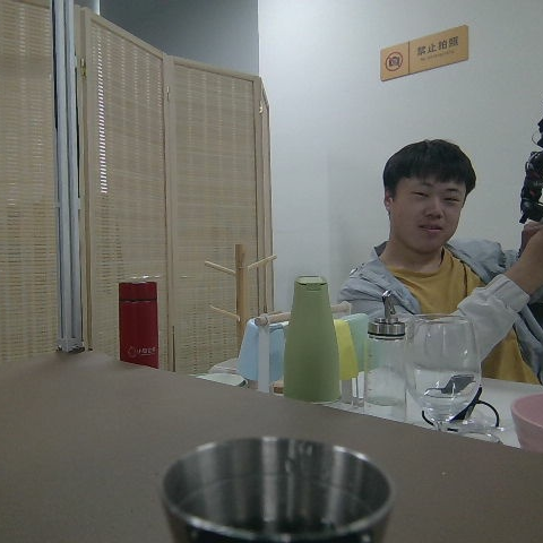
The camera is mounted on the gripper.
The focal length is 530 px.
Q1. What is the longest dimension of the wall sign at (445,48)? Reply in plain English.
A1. Based on the photo, the length of the wall sign at (445,48) is estimated at 0.4 m.

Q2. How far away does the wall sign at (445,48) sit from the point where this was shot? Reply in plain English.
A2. Relative to the camera, the wall sign at (445,48) sits at a depth of 2.3 m.

